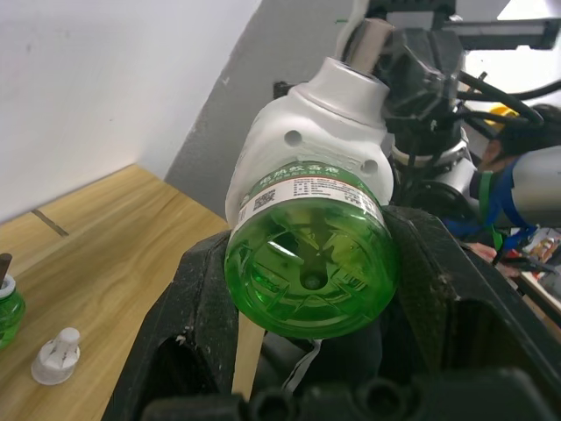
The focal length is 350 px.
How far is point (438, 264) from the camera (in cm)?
6.6
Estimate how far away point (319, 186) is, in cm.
8.5
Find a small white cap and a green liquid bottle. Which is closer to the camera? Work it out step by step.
Small white cap: at (53, 366), depth ~ 23.1 cm
Green liquid bottle: at (312, 254), depth ~ 8.5 cm
Depths: 8.5 < 23.1
Closer: green liquid bottle
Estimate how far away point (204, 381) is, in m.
0.065
